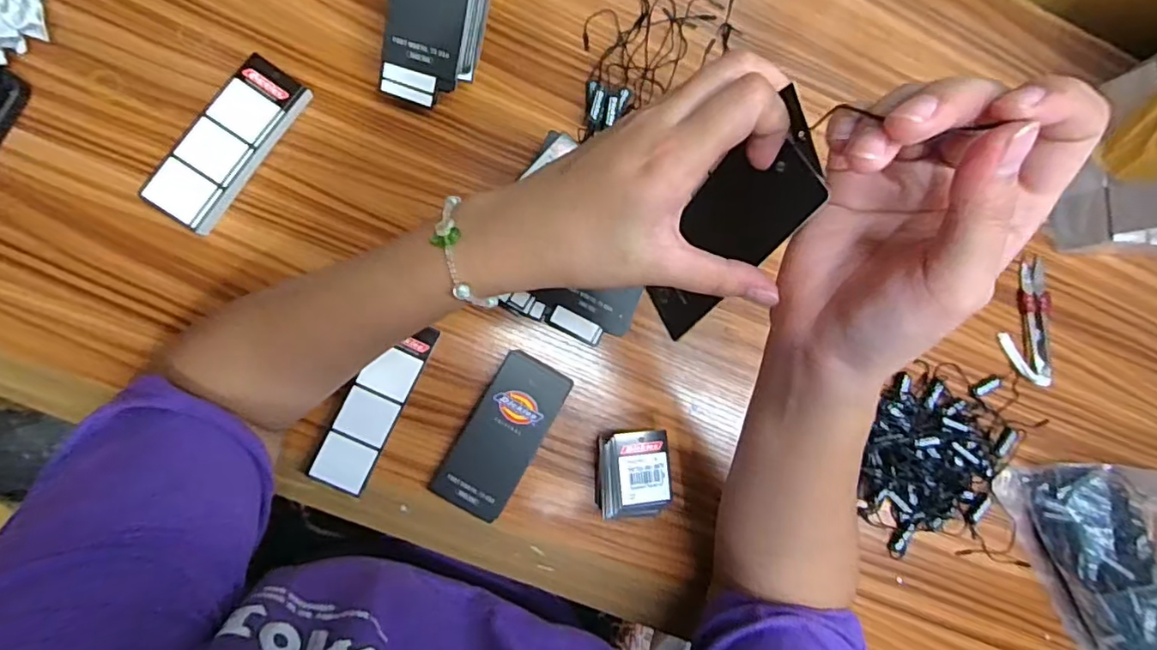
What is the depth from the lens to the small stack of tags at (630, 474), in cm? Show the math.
Edges: (634, 430), (634, 517)
Actual span across the view ~ 6.2 cm
Span in the image = 517 - 430 = 87 px
Focal length ~ 560 px
Distance = focal length * actual span / span in the image = 560 * 6.2 / 87 = 39.9 cm
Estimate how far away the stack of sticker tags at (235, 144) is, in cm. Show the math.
Edges: (281, 71), (169, 217)
Actual span across the view ~ 12.2 cm
Span in the image = sqrt((281 - 169)**2 + (217 - 71)**2) = 184 px
Distance = focal length * actual span / span in the image = 560 * 12.2 / 184 = 37.1 cm
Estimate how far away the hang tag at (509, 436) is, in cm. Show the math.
Edges: (545, 363), (461, 509)
Actual span across the view ~ 11.9 cm
Span in the image = sqrt((545 - 461)**2 + (509 - 363)**2) = 168 px
Distance = focal length * actual span / span in the image = 560 * 11.9 / 168 = 39.7 cm
